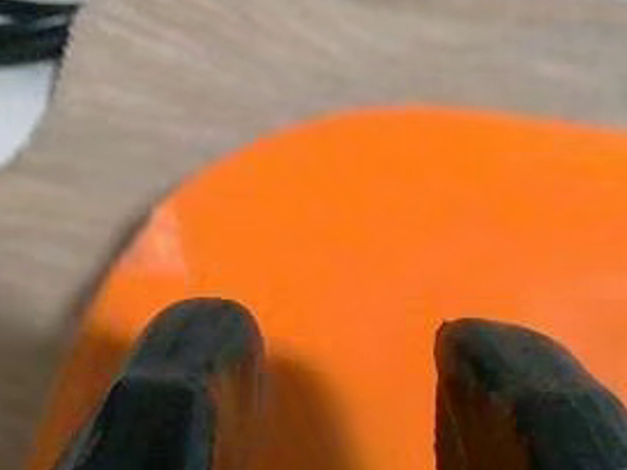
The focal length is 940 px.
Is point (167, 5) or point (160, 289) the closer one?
point (160, 289)

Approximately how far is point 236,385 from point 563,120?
169 mm

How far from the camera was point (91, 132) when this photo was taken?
20.9cm

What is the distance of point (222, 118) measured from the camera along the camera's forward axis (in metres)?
0.213

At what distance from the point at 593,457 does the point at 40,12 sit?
233 millimetres

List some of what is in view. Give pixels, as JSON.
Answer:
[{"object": "orange plate", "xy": [625, 286]}]

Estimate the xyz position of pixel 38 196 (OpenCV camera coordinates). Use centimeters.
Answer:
(-5.7, -0.7, 19.0)

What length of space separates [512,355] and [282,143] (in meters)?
0.111

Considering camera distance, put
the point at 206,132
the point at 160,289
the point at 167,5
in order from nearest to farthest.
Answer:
the point at 160,289, the point at 206,132, the point at 167,5

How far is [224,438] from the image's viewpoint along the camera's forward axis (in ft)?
0.247

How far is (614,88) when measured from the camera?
250 millimetres

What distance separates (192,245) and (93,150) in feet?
0.168

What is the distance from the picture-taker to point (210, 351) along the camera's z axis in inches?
3.39

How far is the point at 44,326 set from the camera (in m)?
0.155

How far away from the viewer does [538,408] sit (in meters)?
0.075

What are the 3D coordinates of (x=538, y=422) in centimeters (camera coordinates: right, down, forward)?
(1.8, 1.5, 7.4)

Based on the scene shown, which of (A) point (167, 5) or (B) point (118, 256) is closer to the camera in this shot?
(B) point (118, 256)

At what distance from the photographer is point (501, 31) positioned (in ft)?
0.906
